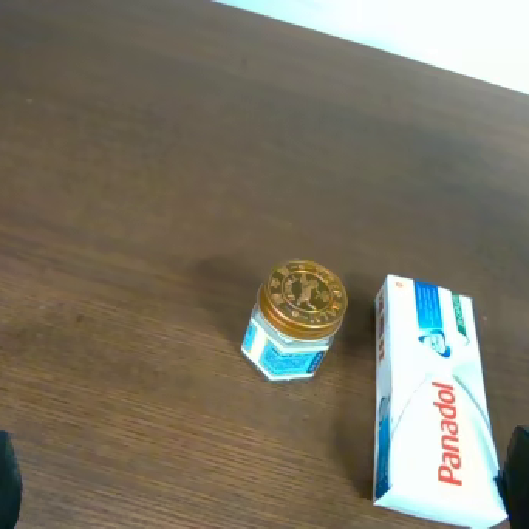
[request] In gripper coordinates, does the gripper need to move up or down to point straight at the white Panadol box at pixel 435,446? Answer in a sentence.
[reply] Move the gripper down.
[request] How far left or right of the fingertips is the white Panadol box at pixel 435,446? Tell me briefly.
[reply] Maybe 7.3 centimetres right.
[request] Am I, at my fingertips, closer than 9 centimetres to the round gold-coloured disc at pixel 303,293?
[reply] no
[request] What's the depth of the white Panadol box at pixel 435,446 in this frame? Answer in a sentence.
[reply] The depth is 21.6 centimetres.
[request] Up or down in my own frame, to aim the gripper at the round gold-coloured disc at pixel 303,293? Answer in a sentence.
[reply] Go down.
